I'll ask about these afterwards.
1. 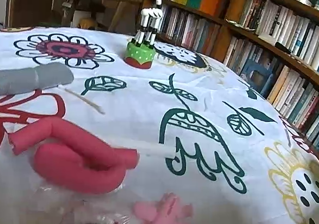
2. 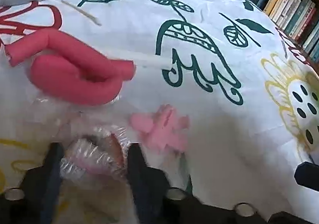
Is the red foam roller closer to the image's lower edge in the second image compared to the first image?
no

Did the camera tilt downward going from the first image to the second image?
yes

